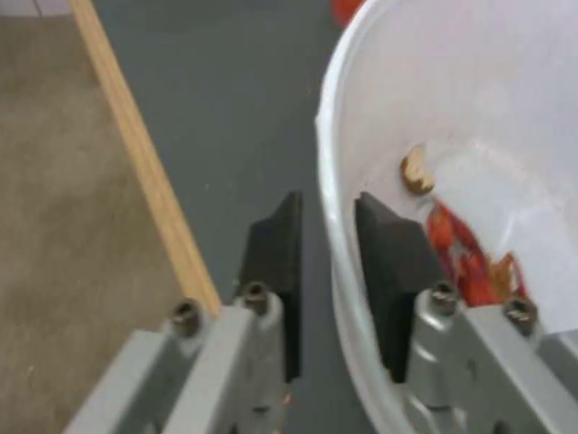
As seen in the photo, which lies farther from the camera: the bowl near (528,107) or the point at (3,392)?
A) the point at (3,392)
B) the bowl near (528,107)
Answer: A) the point at (3,392)
As seen in the photo, which lies farther from the camera: the point at (53,36) or the point at (76,223)?
A) the point at (53,36)
B) the point at (76,223)
Answer: A) the point at (53,36)
As seen in the photo, which lies farther from the camera: the point at (539,135) or the point at (116,169)?
A) the point at (539,135)
B) the point at (116,169)
Answer: B) the point at (116,169)
As seen in the photo, which lies farther from the camera: the point at (501,94) or the point at (281,71)?
A) the point at (501,94)
B) the point at (281,71)
Answer: B) the point at (281,71)
